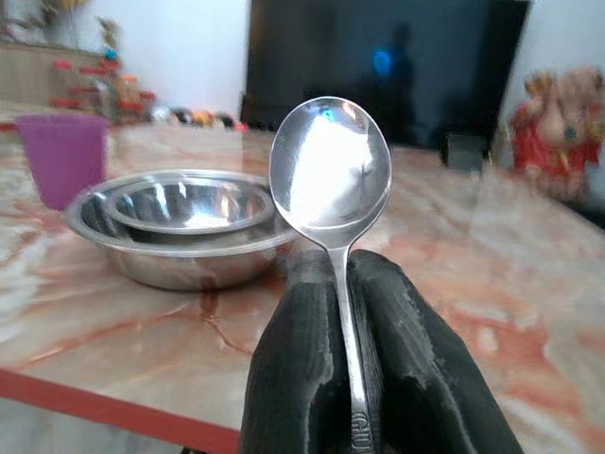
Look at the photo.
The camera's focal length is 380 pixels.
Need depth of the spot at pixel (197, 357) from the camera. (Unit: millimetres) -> 205
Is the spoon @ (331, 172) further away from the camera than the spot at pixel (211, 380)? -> No.
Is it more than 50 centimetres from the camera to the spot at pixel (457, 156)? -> Yes.
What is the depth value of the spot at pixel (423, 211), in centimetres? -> 49.6
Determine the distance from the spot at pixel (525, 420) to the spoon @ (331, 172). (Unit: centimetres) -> 16.2
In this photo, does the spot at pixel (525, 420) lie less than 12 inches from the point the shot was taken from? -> Yes.
